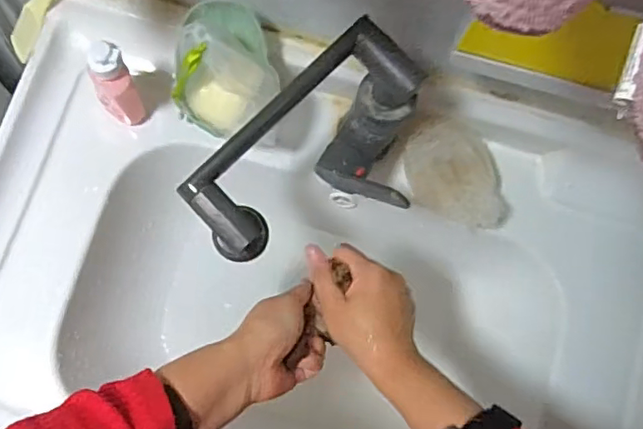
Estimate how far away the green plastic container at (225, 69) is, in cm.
51.2
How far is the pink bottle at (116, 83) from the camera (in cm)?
54.0
